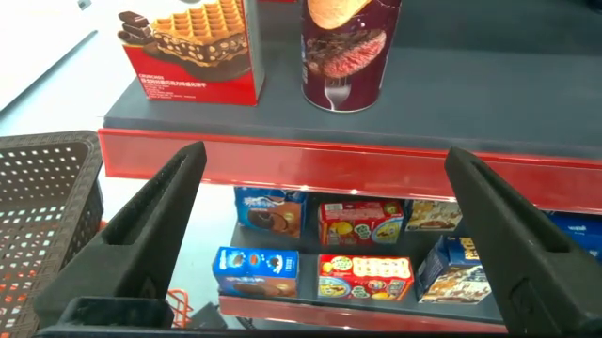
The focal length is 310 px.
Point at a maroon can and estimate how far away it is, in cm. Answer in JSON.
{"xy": [343, 52], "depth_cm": 19.8}
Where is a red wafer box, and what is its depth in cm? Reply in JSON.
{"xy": [194, 47], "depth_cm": 20.9}
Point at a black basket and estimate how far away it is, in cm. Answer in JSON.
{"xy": [42, 207], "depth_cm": 33.6}
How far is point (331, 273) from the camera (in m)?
0.463
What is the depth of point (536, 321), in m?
0.076
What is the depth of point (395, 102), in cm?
23.9
